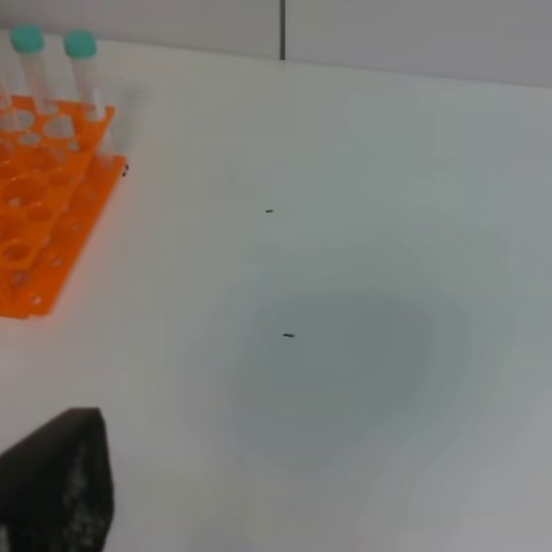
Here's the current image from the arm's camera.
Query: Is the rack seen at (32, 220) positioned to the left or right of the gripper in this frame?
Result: left
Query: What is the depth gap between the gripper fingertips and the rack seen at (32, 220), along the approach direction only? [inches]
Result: 13.5
